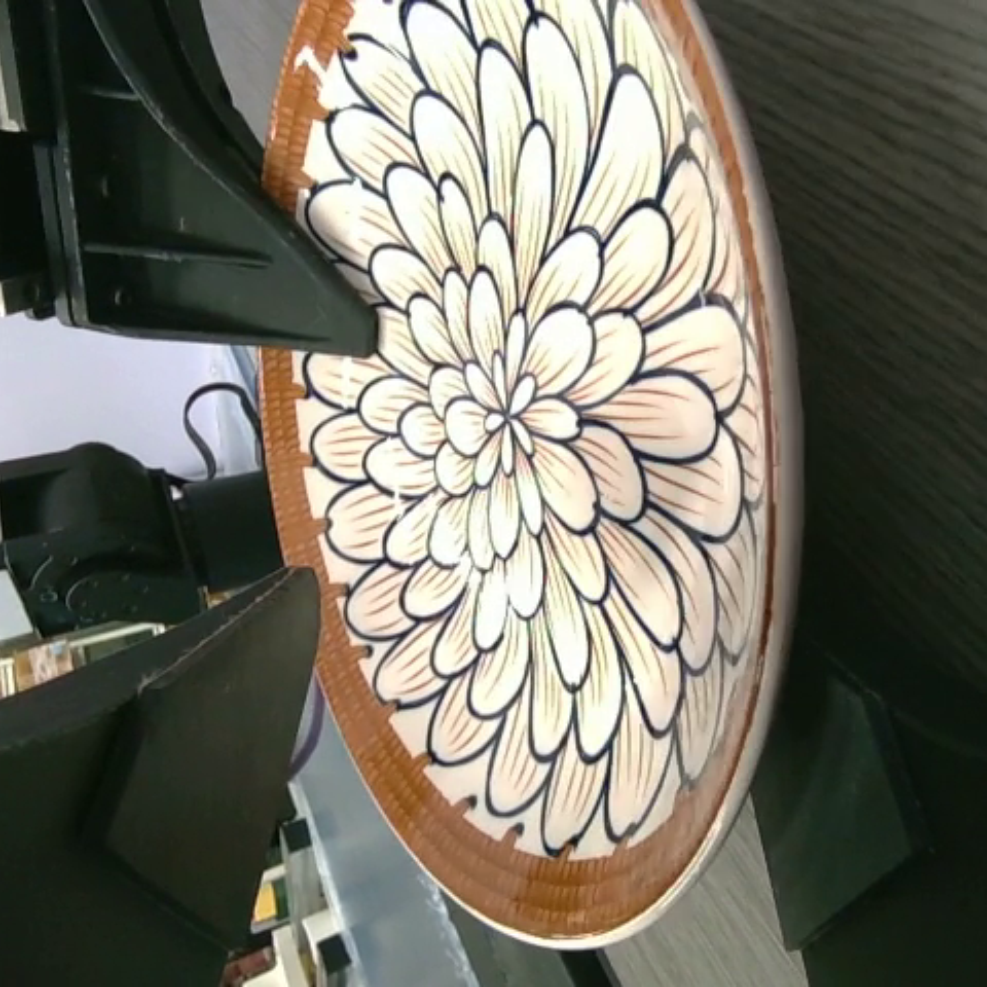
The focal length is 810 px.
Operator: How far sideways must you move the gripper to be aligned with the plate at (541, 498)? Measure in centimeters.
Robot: Right: 0.5 cm
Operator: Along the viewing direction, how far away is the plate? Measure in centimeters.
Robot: 18.1 cm
